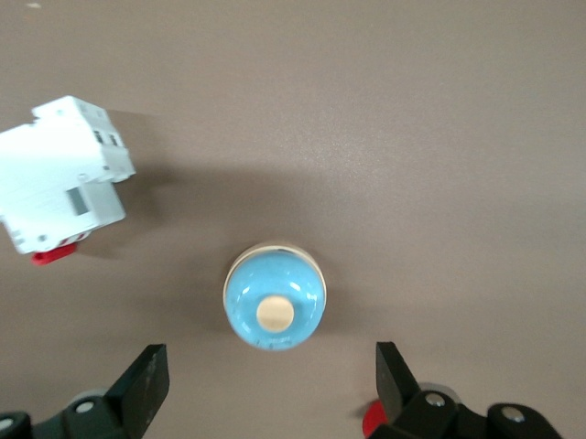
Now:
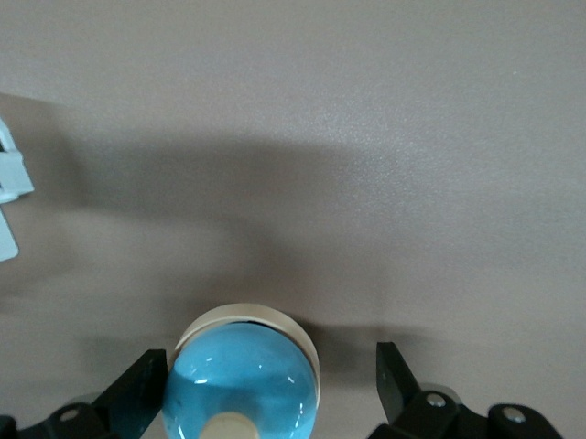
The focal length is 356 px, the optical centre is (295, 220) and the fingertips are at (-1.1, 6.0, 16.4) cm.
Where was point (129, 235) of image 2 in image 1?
[199, 201]
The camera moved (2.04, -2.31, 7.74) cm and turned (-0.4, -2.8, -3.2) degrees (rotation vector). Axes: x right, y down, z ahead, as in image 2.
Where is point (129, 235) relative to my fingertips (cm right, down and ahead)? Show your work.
In image 1: (199, 201)
Lens distortion: small
Corrected for the turn = (199, 201) rotated by (0.4, 2.8, 3.2) degrees = (219, 194)
Parallax in x = 219 − 129 = 90 px
Pixels from centre = 219 − 295 = -76 px
Depth = (focal length × move right − pixels from centre × move ahead) ÷ parallax = (356 × 2.04 − (-76) × 7.74) ÷ 90 = (726.24 − (-588.24)) ÷ 90 = 1314.48 ÷ 90 = 14.6 cm
Right of the camera = (x − centre x) × depth ÷ focal length = (129 − 295) × 14.6 ÷ 356 = -6.8 cm
Down from the camera = (y − centre y) × depth ÷ focal length = (235 − 220) × 14.6 ÷ 356 = 0.6 cm
From the fingertips = (right, down, depth) − fingertips = (-6.8, 0.6, 14.6) − (-1.1, 6.0, 16.4) = (-5.7, -5.4, -1.8) cm
Between the fingers? no
